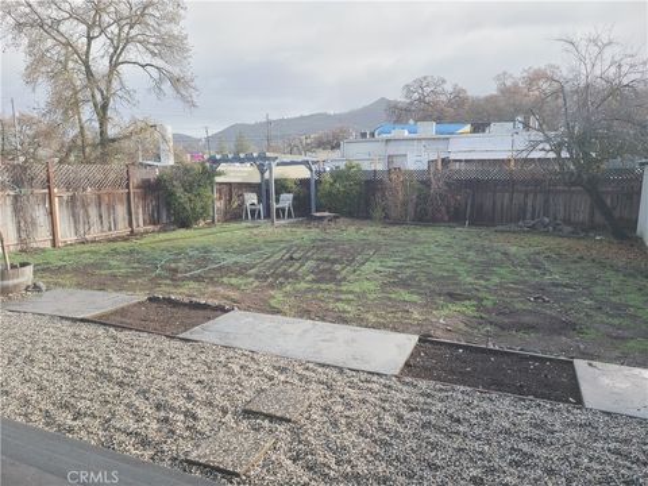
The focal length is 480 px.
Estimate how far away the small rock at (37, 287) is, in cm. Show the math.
Edge pixels: (27, 287), (47, 287)
Actual size ~ 25.6 cm
Size in the image = 47 - 27 = 20 px
Distance from the camera = focal length * actual size / size in the image = 480 * 25.6 / 20 = 614.4 cm
